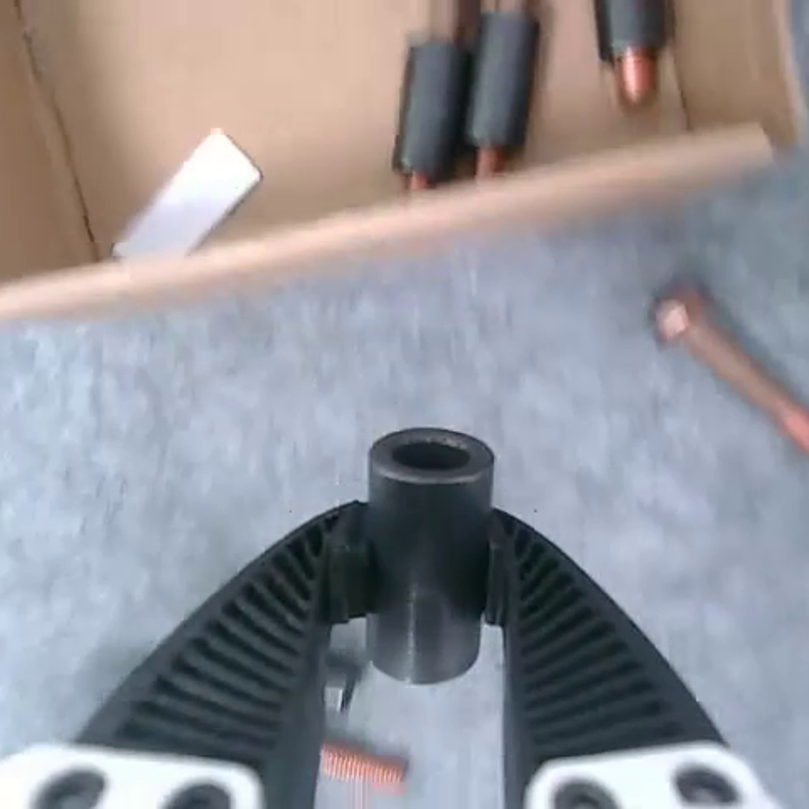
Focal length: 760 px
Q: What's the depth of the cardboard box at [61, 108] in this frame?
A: Roughly 23.0 cm.
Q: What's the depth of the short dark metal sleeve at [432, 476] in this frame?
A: Roughly 11.5 cm.
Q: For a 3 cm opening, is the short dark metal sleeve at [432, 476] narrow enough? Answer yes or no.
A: yes
